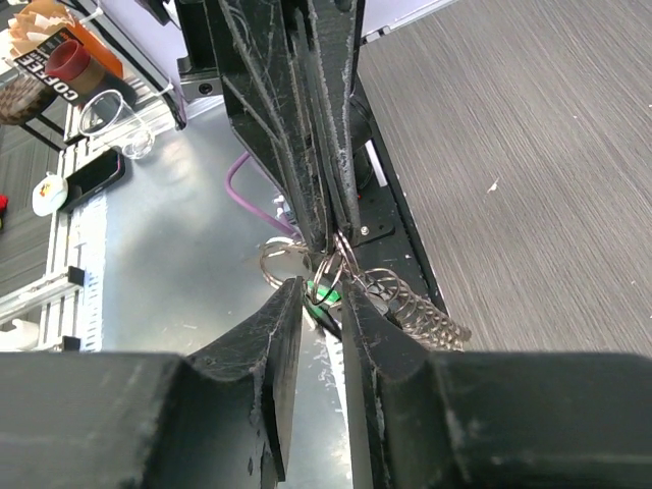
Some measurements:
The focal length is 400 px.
Between point (231, 225) and point (4, 242), the object deeper in the scene is point (4, 242).
The depth of point (537, 293) is 40.5 centimetres.
Measured from the camera, point (547, 266) is 41.2 centimetres away.
The camera sees point (58, 398) at a depth of 3.2 centimetres.
